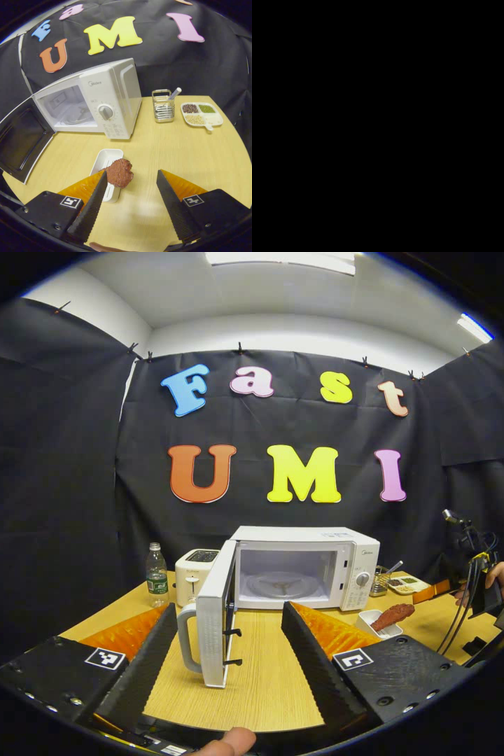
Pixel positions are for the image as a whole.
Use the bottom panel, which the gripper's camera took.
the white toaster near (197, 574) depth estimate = 54 cm
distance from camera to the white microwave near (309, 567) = 66 cm
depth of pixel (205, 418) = 97 cm
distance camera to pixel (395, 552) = 93 cm
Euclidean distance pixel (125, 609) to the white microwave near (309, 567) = 56 cm
